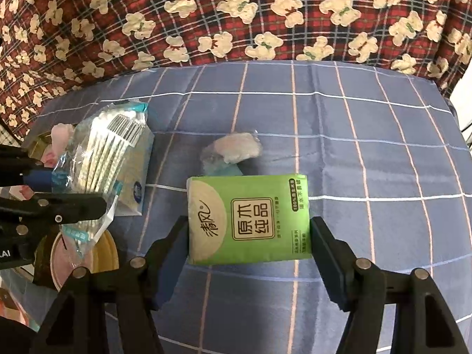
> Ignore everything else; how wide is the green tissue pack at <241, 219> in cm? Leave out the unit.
6.5
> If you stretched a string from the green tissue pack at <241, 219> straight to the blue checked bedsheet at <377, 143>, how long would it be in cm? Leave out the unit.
26.0
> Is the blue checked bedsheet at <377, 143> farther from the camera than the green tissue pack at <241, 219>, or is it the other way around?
blue checked bedsheet
